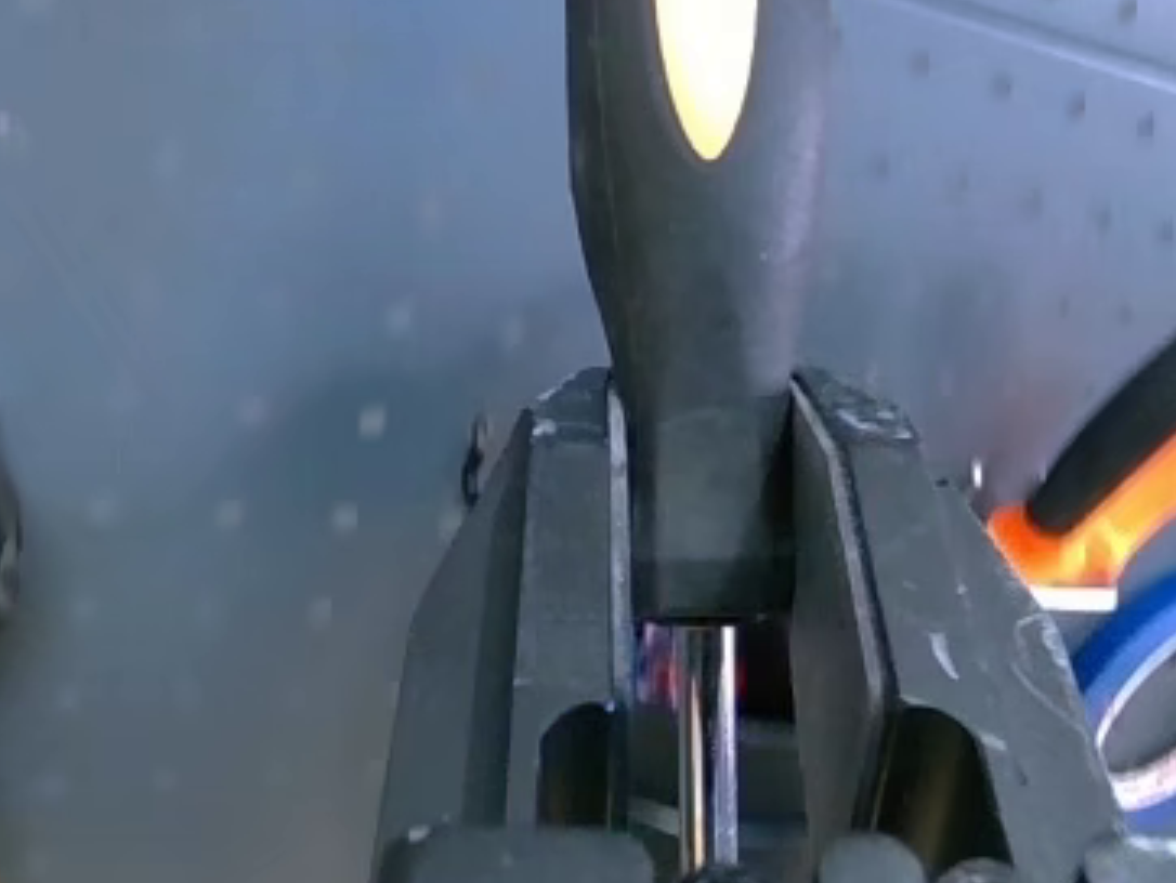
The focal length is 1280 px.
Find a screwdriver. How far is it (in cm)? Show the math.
Location: (693, 82)
Edges: (586, 260), (810, 254)
Span in the image = sqrt((810 - 586)^2 + (260 - 254)^2) = 224 px
True span: about 2.1 cm
Distance = focal length * true span / span in the image = 1280 * 2.1 / 224 = 12.0 cm
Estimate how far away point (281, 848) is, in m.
0.315
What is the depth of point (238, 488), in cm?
26.0
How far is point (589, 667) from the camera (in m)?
0.084
